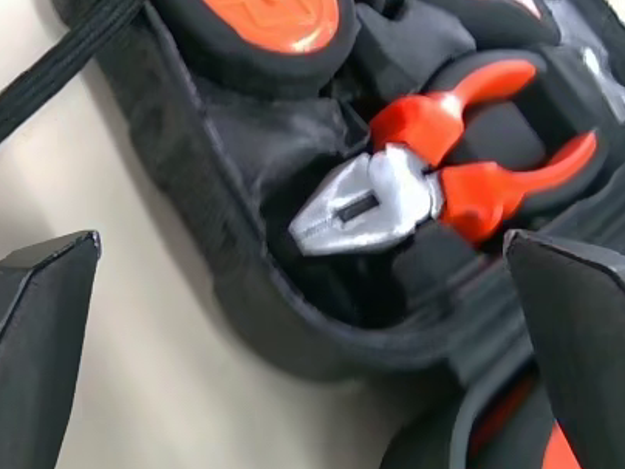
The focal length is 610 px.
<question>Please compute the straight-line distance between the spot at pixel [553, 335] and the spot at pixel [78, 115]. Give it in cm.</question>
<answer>approximately 10.4 centimeters</answer>
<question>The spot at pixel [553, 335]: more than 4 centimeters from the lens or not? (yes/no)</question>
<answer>yes</answer>
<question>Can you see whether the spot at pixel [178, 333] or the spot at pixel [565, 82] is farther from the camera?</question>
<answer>the spot at pixel [565, 82]</answer>
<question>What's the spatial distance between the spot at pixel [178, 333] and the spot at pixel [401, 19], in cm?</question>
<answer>approximately 11.8 centimeters</answer>
